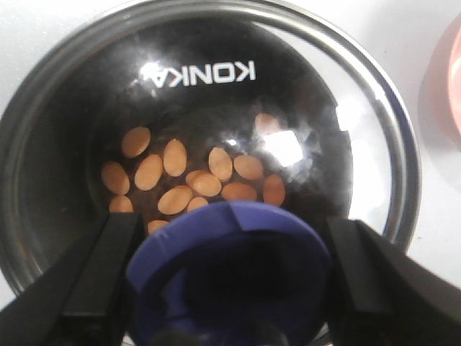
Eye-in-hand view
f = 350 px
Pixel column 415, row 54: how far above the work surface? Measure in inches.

Around 0.0in

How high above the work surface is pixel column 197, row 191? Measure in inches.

Around 0.0in

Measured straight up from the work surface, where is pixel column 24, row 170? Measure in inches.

Around 3.3in

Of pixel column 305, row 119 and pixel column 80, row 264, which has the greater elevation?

Pixel column 80, row 264

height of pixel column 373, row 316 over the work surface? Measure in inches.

Around 7.7in

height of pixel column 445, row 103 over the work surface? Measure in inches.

Around 1.9in

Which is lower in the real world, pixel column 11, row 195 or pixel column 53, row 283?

Pixel column 11, row 195

